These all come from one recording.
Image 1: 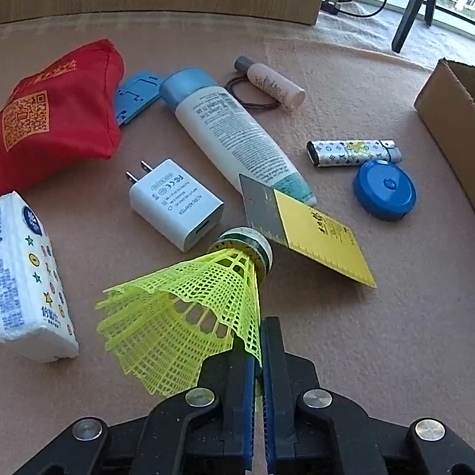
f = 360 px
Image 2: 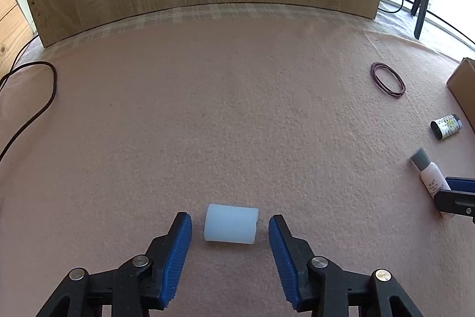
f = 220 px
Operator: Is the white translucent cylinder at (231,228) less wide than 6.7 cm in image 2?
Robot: yep
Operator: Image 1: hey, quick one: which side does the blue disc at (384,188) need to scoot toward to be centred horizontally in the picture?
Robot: left
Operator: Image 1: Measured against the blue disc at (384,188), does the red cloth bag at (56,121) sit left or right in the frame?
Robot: left
